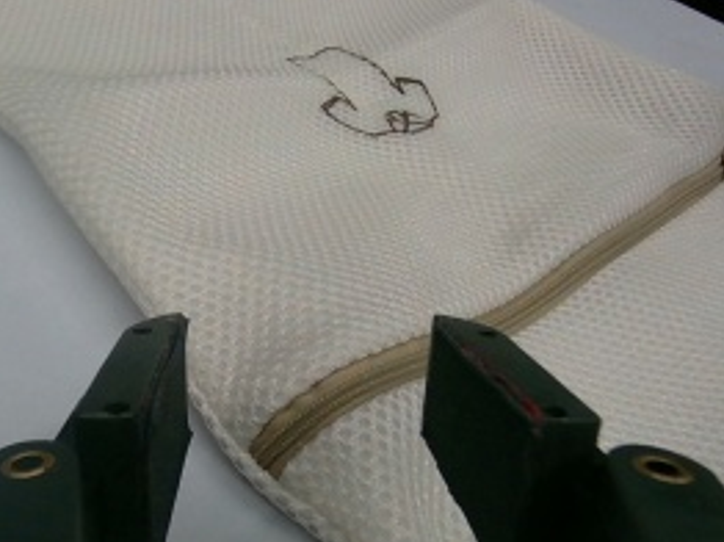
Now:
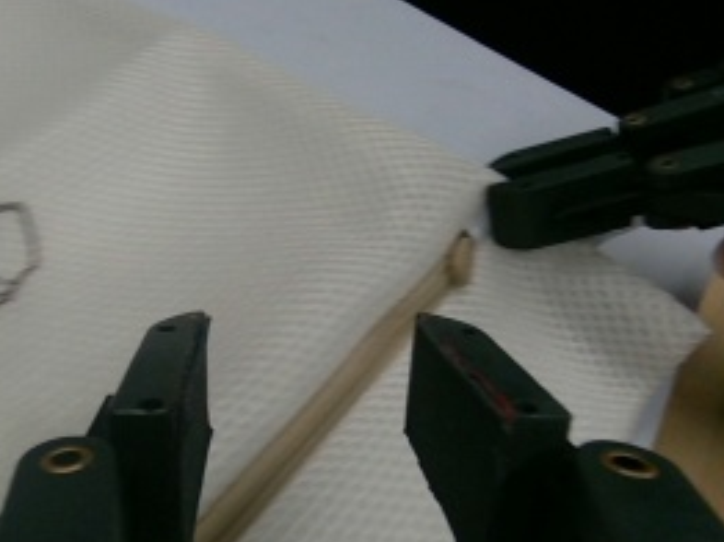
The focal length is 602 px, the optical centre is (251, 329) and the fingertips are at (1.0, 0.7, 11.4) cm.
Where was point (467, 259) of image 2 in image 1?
out of view
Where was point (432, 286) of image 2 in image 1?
[711, 172]
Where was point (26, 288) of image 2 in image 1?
[435, 125]
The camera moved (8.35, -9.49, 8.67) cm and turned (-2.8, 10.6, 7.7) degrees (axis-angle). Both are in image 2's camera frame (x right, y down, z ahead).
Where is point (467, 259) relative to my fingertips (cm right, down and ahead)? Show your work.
Match in image 1: out of view, so can't triangulate
Depth ≈ 20.2 cm
Right of the camera = (x − centre x) × depth / focal length = (467 − 251) × 20.2 / 602 = 7.2 cm
Down from the camera = (y − centre y) × depth / focal length = (259 − 329) × 20.2 / 602 = -2.3 cm
From the fingertips = (right, down, depth) − fingertips = (7.2, -2.3, 20.2) − (1.0, 0.7, 11.4) = (6.2, -3.0, 8.8) cm
Between the fingers? no
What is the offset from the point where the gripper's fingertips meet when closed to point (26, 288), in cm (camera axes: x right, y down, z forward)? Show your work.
Match in image 1: (435, 125)
Lens distortion: small
With the camera's turn undone = (435, 125) rotated by (2.8, -10.6, -7.7) degrees = (291, 84)
Disparity in x = 291 − 26 = 265 px
Pixels from centre = 291 − 251 = 40 px
Depth = (focal length × move right − pixels from centre × move ahead) / disparity = (602 × 8.35 − 40 × 8.67) / 265 = (5026.7 − 346.8) / 265 = 4679.9 / 265 = 17.7 cm
Right of the camera = (x − centre x) × depth / focal length = (26 − 251) × 17.7 / 602 = -6.6 cm
Down from the camera = (y − centre y) × depth / focal length = (288 − 329) × 17.7 / 602 = -1.2 cm
From the fingertips = (right, down, depth) − fingertips = (-6.6, -1.2, 17.7) − (1.0, 0.7, 11.4) = (-7.6, -1.9, 6.3) cm
Between the fingers? no
